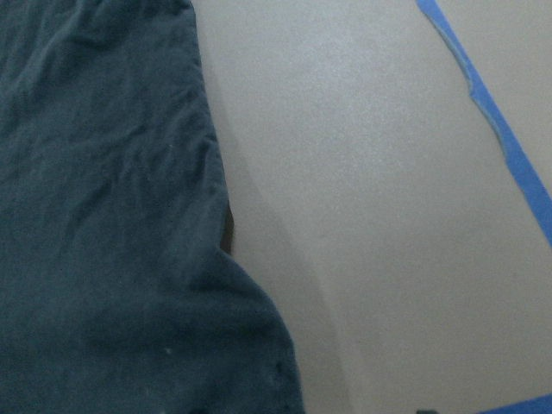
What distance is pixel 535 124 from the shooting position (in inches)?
7.53

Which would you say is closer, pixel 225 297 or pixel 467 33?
pixel 225 297

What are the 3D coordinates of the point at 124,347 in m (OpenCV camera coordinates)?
(-0.073, 0.068, 0.192)

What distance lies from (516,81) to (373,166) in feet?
0.28

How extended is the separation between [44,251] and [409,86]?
0.22 meters

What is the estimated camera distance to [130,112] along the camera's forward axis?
24.7cm

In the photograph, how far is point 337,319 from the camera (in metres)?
0.18

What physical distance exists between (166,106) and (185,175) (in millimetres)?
53

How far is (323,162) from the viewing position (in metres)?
0.21

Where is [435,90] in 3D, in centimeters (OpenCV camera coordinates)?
(8.3, -6.0, 20.9)

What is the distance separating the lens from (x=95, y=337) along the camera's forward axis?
197mm

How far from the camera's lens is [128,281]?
0.20m

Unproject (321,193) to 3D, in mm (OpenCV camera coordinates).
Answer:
(22, -6, 203)

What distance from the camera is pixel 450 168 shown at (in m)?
0.19

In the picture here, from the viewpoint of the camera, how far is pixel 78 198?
23.2 centimetres

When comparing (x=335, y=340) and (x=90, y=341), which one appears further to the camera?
(x=90, y=341)

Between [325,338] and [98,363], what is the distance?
0.11m

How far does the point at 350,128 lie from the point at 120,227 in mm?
136

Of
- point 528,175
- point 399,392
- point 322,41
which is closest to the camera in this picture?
point 399,392

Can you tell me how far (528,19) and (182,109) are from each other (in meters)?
0.20

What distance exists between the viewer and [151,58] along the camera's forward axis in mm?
260

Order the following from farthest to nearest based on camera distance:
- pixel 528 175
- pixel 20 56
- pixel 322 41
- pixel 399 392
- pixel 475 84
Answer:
pixel 20 56 → pixel 322 41 → pixel 475 84 → pixel 528 175 → pixel 399 392
